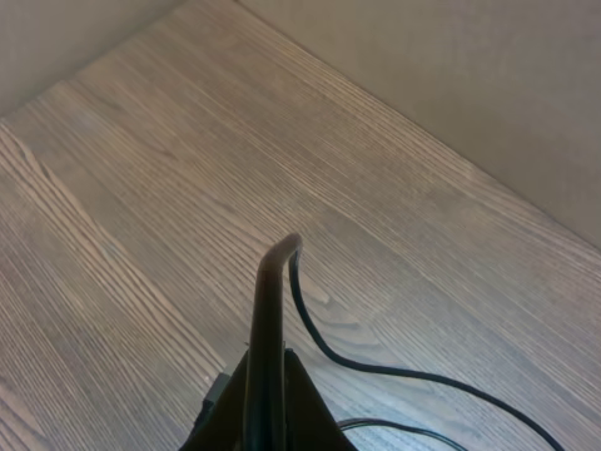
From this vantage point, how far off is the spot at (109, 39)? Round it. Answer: ~58 cm
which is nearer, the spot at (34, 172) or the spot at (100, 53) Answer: The spot at (34, 172)
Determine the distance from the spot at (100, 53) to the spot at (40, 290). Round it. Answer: ~36 cm
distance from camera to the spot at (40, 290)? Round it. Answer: ~42 cm
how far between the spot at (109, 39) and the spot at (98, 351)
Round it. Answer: ~45 cm
